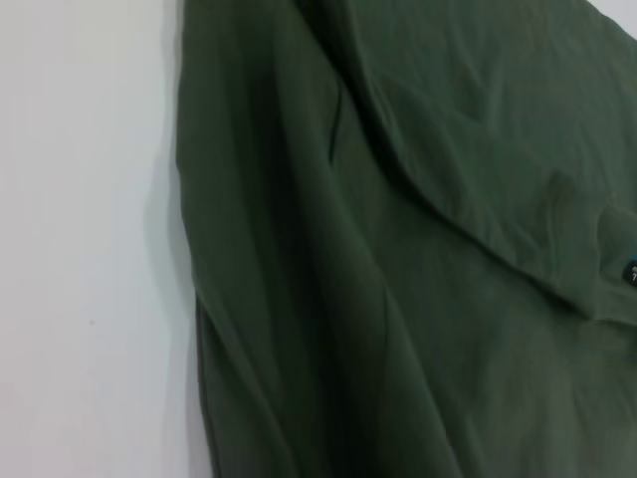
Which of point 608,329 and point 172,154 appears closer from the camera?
point 172,154

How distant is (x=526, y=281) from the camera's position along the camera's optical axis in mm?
276

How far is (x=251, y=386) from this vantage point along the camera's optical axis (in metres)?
0.184

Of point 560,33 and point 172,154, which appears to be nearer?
point 172,154

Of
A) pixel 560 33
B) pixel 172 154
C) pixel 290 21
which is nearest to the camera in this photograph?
pixel 172 154

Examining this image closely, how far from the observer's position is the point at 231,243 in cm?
19.9

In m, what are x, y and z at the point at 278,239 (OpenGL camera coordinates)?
(-0.012, 0.001, -0.206)

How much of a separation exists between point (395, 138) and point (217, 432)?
14.0 cm

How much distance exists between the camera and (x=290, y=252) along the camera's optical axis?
0.675ft

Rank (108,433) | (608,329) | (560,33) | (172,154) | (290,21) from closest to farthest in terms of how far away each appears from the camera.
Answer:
(108,433), (172,154), (290,21), (608,329), (560,33)

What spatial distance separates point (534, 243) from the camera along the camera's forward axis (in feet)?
0.931

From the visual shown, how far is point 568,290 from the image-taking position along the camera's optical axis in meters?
0.288

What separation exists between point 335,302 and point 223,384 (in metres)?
0.047

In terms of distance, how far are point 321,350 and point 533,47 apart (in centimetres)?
26.2

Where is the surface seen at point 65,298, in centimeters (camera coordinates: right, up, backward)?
(-6.7, -1.5, -16.6)

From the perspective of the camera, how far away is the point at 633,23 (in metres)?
0.485

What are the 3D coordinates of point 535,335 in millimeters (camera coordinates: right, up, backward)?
(97, -40, -266)

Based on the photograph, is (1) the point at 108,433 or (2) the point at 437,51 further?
(2) the point at 437,51

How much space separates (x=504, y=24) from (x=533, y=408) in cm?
22.1

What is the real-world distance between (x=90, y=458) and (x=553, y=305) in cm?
21.3

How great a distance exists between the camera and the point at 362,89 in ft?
0.836

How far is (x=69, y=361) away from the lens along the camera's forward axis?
161mm
